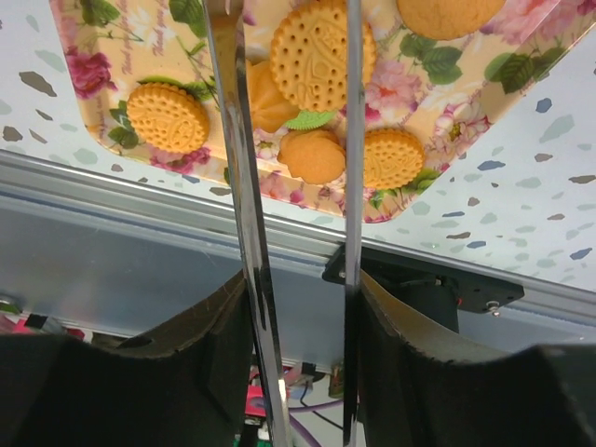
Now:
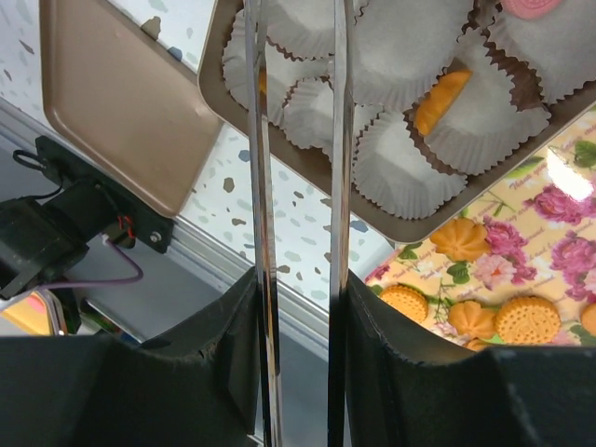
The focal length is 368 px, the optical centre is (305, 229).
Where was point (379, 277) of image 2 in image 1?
[112, 85]
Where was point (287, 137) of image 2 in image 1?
out of view
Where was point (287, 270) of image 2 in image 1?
[17, 135]
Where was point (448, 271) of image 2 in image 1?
[175, 16]
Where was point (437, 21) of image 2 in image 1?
out of view
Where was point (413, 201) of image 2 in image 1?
out of view
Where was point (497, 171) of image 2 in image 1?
out of view
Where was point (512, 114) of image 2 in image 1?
out of view
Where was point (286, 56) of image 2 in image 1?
out of view
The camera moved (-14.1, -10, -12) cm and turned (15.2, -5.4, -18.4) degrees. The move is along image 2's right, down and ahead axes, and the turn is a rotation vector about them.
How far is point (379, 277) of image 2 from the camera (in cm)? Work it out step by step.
Match in image 1: (112, 85)
Lens distortion: small
Corrected for the turn = (112, 85) rotated by (-15.2, 5.4, 18.4) degrees = (201, 150)
Parallax in x = 201 − 379 = -178 px
Pixels from centre = 201 − 305 = -104 px
Depth = (focal length × move right − pixels from centre × move ahead) ÷ parallax = (368 × (-14.1) − (-104) × (-12)) ÷ (-178) = (-5188.8 − 1248) ÷ (-178) = -6436.8 ÷ (-178) = 36.2 cm
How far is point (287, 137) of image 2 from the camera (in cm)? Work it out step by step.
Match in image 1: out of view, so can't triangulate
Depth by eye ≈ 26.3 cm
